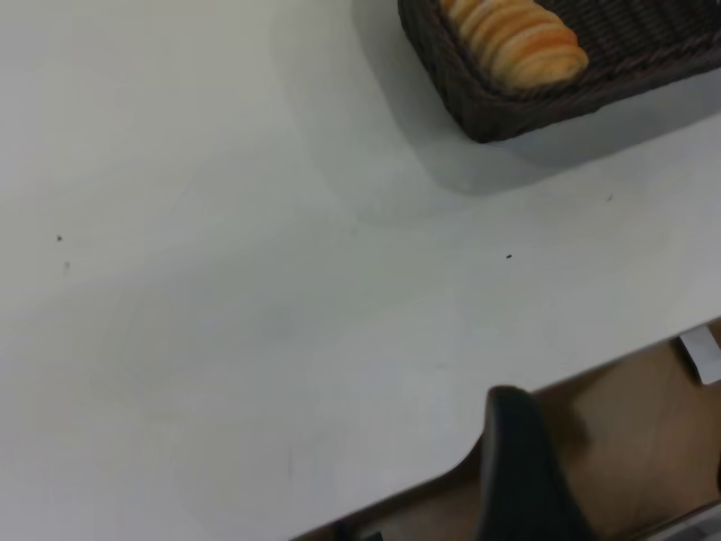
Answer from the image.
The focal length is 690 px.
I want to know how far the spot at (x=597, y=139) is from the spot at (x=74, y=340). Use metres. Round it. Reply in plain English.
From the spot at (x=597, y=139) to the spot at (x=74, y=340) it is 0.38 meters.
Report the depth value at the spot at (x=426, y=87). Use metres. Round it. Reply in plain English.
Relative to the camera, the spot at (x=426, y=87) sits at a depth of 0.51 meters.
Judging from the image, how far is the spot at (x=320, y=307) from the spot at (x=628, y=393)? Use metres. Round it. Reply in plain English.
In the real scene, the spot at (x=320, y=307) and the spot at (x=628, y=393) are separated by 0.91 meters, point to point.
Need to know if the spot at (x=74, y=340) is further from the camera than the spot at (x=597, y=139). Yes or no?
No
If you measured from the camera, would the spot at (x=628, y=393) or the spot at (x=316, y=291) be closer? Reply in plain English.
Between the spot at (x=628, y=393) and the spot at (x=316, y=291), the lens is nearest to the spot at (x=316, y=291).
